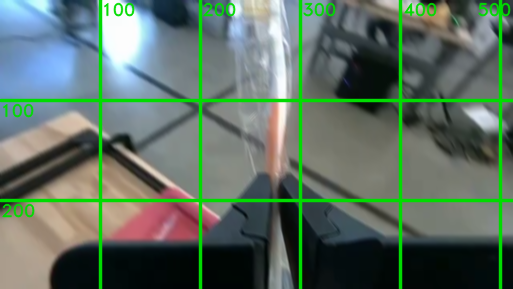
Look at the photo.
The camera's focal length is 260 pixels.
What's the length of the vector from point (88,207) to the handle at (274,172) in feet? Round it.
My estimate is 2 ft.
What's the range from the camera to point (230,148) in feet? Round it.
Point (230,148) sits about 6 ft away.
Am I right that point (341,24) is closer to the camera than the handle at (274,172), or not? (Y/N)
N
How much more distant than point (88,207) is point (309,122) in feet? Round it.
It's 6 ft deeper.
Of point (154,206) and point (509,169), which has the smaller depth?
Point (154,206) is nearer the lens.
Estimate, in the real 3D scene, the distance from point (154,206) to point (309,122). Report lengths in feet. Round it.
About 6 ft, straight-line.
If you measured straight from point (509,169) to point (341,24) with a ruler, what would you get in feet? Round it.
That's roughly 7 ft.
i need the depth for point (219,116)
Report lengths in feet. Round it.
I'd estimate 7 ft.
